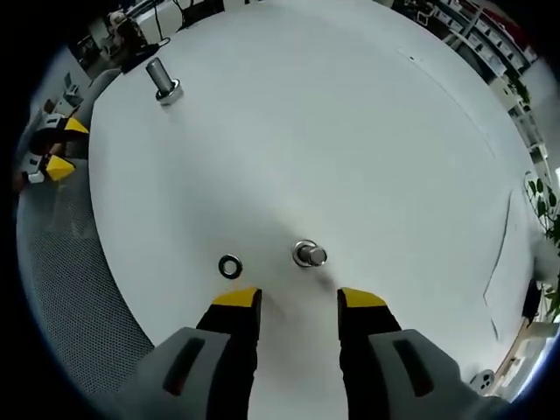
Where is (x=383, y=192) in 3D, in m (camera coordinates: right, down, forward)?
(0.084, -0.015, 0.152)

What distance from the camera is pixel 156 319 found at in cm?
12.1

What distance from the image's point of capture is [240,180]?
0.151 m

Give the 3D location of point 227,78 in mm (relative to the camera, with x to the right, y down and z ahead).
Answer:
(-80, -165, 180)

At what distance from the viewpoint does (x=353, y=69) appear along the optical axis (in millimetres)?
189

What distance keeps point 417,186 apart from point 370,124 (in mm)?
81

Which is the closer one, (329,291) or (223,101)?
(329,291)

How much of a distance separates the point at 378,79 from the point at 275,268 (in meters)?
0.268

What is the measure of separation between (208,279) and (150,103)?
25.2 cm

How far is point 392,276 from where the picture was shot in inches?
5.38

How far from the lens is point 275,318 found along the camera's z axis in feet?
0.422

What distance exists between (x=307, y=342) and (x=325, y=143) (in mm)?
177

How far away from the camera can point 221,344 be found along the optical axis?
0.181 feet

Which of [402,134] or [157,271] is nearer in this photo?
[157,271]

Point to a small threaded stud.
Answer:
[308,255]

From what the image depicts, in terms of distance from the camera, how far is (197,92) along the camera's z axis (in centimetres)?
17.5

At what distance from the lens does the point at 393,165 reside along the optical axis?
15.9 cm

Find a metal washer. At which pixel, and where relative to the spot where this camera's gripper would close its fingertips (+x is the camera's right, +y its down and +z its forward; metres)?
(230, 267), offset (-0.059, -0.009, 0.008)

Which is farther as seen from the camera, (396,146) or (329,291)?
(396,146)
